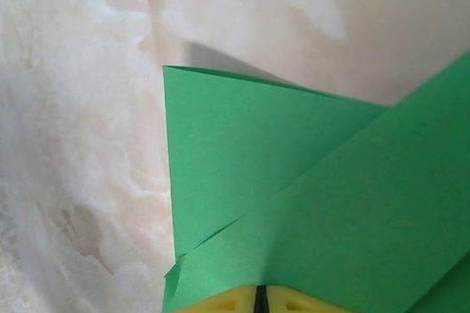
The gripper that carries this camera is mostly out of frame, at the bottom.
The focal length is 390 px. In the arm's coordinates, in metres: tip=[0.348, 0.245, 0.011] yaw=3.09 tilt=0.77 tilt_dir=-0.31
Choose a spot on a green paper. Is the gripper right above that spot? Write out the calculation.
Green paper: pixel (370, 228)
Spot straight below the gripper: (269, 300)
Gap right in the picture ≈ 0.027 m
Gap up in the picture ≈ 0.028 m
Picture right, in the arm's axes = (cos(yaw), sin(yaw)) = (cos(3.09), sin(3.09)) = (-0.999, 0.052)
Picture up, in the arm's axes = (-sin(yaw), cos(yaw)) = (-0.052, -0.999)
Move = gap right · picture right + gap up · picture up = 0.027 · (-0.999, 0.052) + 0.028 · (-0.052, -0.999) = (-0.028, -0.027) m
Target = tip + move = (0.348, 0.245) + (-0.028, -0.027) = (0.320, 0.218) m
Distance to move = √((-0.028)² + (-0.027)²) = 0.039 m
Lined up (within 0.02 m)? 0.039 ≥ 0.02, so no
